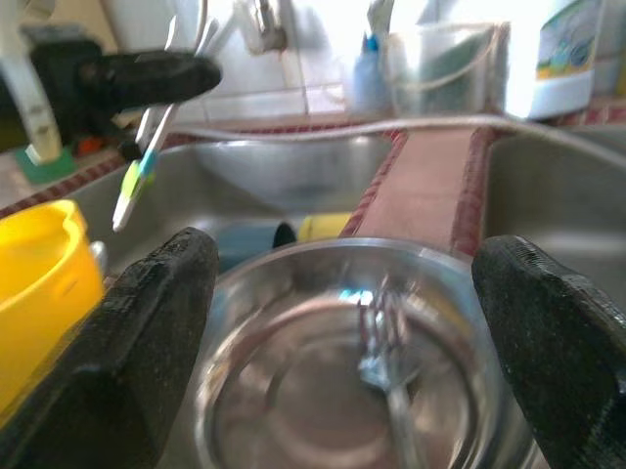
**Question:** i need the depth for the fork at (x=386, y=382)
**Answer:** 6.2 inches

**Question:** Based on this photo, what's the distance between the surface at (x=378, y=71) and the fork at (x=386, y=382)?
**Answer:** 15.6 inches

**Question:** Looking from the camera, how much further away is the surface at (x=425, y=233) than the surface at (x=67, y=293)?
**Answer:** 3.7 inches

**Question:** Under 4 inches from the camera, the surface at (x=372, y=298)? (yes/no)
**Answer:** no

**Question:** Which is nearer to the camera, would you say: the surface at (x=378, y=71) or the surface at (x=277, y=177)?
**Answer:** the surface at (x=378, y=71)

